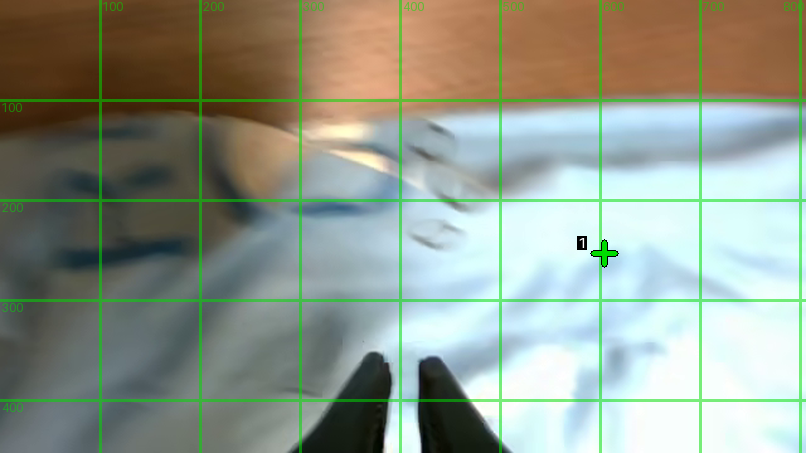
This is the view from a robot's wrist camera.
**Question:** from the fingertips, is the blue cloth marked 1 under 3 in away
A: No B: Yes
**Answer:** A

